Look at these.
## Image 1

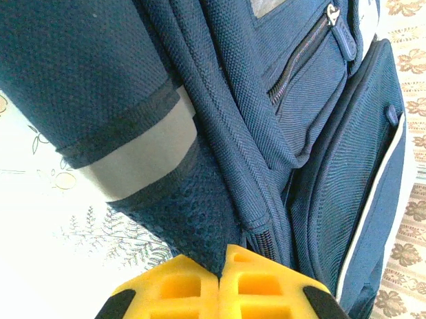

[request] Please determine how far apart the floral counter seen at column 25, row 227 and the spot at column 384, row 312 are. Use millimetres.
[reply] approximately 858 mm
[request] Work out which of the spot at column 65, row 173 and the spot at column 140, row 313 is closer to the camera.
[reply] the spot at column 140, row 313
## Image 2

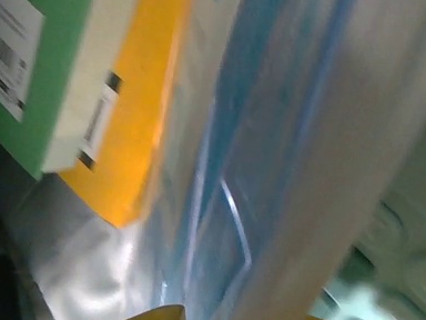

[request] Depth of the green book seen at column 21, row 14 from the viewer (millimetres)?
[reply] approximately 128 mm
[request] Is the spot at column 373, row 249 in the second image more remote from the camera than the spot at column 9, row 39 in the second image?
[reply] no
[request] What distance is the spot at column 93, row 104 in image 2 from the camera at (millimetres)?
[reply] approximately 139 mm
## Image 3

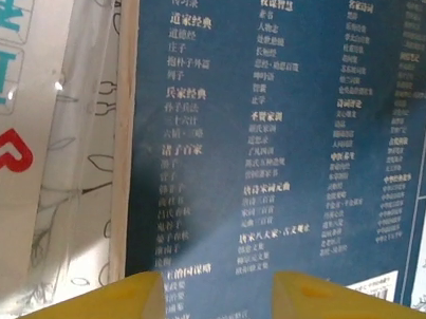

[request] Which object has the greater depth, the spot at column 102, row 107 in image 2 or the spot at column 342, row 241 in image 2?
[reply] the spot at column 102, row 107 in image 2
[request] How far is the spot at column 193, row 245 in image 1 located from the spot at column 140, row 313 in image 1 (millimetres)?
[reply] approximately 20 mm
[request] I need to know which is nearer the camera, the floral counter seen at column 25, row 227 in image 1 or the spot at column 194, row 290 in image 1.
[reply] the spot at column 194, row 290 in image 1
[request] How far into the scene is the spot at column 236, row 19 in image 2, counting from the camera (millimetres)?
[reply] approximately 100 mm
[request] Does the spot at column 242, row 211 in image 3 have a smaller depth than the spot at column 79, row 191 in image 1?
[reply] yes
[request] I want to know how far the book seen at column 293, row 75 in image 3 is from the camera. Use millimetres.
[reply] approximately 114 mm
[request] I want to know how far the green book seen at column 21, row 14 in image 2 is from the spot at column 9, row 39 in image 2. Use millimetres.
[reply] approximately 11 mm
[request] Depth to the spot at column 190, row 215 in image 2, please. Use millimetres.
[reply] approximately 125 mm
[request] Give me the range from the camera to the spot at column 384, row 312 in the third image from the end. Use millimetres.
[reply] approximately 697 mm
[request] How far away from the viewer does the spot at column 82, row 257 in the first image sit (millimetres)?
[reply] approximately 186 mm
